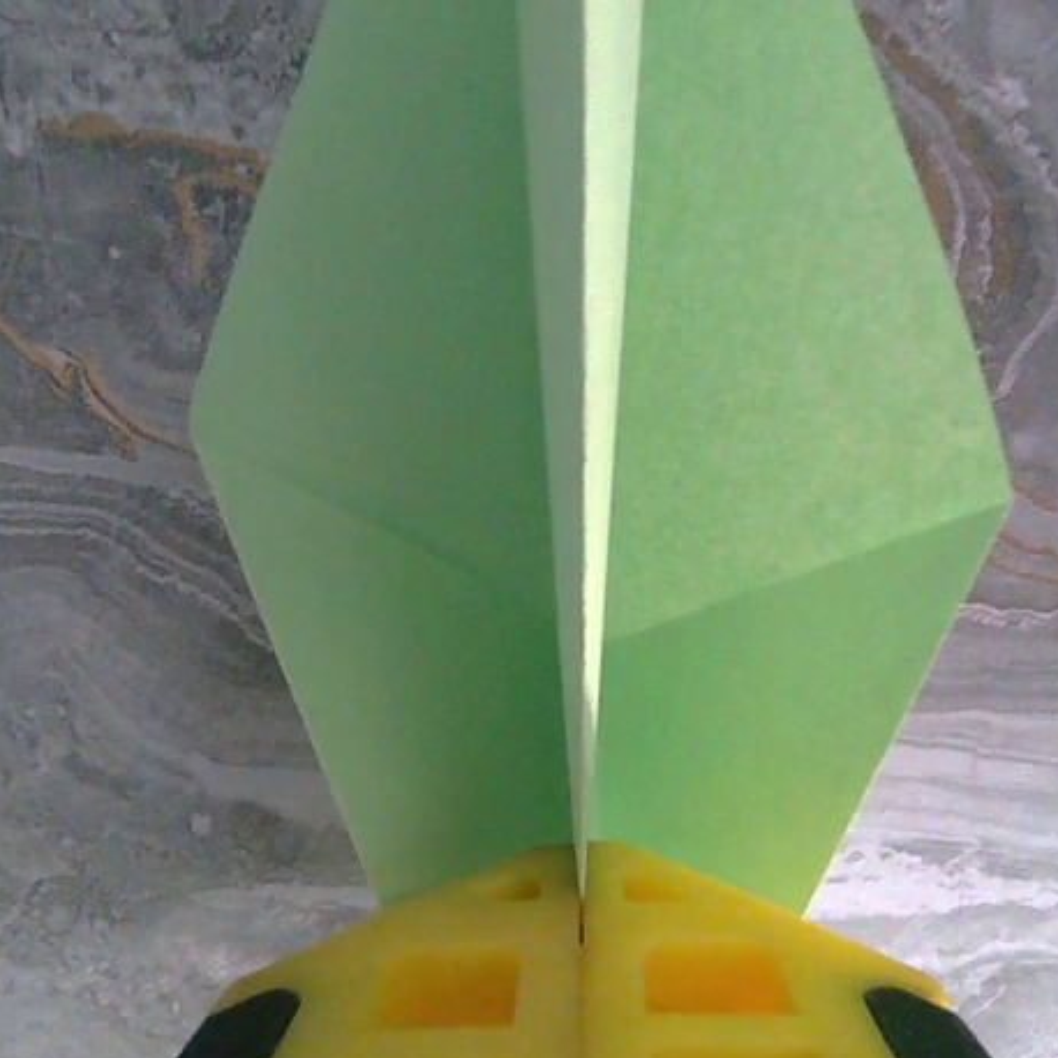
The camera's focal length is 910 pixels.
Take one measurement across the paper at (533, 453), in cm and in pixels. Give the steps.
Actual size ≈ 7.4 cm
Edges: (199, 453), (999, 453)
Apparent size = 999 - 199 = 800 px
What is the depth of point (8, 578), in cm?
10.1
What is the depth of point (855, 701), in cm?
8.7
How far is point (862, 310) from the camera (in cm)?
7.8
